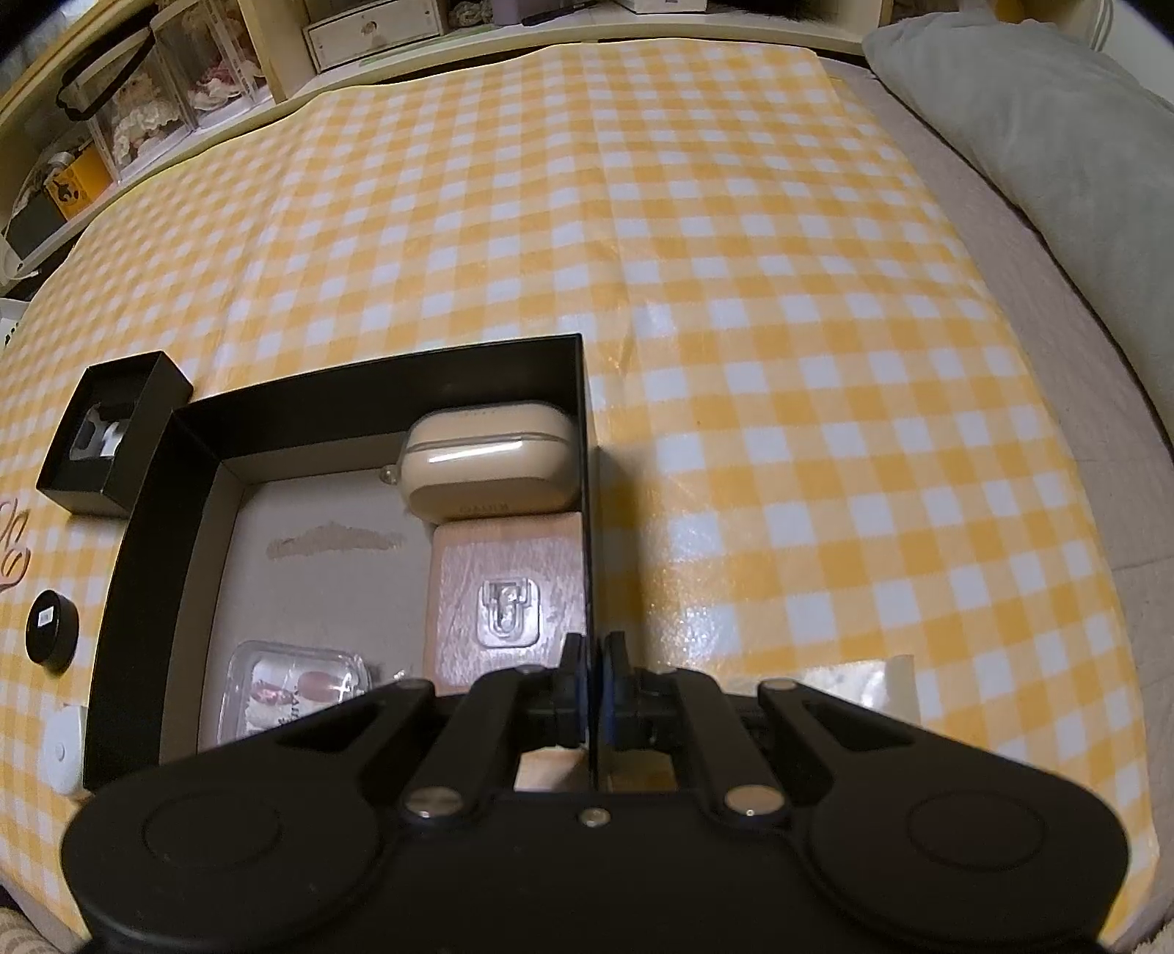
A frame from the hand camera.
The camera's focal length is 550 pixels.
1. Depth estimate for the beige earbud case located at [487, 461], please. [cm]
19.4 centimetres
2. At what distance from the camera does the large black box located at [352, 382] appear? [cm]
19.6 centimetres
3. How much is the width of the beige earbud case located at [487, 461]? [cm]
4.2 centimetres
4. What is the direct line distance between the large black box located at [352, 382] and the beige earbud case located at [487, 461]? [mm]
66 millimetres
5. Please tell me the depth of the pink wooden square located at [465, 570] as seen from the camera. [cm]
20.0 centimetres
